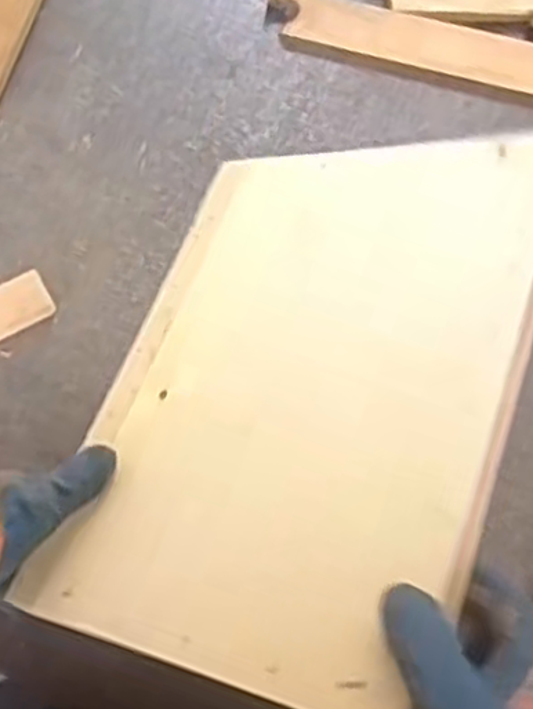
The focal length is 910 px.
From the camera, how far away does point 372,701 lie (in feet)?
1.46

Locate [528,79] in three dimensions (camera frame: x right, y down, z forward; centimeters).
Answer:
(22.9, -24.1, 77.7)

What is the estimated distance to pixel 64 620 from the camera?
22.37 inches

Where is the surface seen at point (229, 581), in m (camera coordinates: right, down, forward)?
(-0.020, 0.127, 0.528)

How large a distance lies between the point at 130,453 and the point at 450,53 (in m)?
0.45

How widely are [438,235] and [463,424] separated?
0.13m

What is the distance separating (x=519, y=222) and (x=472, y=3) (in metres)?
0.36

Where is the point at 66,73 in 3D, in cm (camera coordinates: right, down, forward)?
(-17.0, -24.1, 76.9)

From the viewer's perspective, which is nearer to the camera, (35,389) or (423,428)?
(423,428)

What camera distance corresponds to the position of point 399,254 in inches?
22.75

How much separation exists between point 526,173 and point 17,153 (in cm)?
41.9

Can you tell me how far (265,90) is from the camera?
77.2 cm

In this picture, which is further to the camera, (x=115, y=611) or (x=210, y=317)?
(x=210, y=317)

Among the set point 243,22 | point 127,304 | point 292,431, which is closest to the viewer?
point 292,431

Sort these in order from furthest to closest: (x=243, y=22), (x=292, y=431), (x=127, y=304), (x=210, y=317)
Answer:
(x=243, y=22) → (x=127, y=304) → (x=210, y=317) → (x=292, y=431)

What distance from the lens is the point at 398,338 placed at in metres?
0.55

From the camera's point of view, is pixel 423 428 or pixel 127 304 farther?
pixel 127 304

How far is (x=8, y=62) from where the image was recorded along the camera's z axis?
0.76 m

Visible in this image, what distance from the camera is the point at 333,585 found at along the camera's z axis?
491 millimetres

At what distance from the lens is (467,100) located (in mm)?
781

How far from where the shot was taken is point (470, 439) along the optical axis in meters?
0.49

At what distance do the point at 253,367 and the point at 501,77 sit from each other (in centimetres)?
37.7

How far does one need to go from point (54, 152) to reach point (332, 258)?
0.28 metres
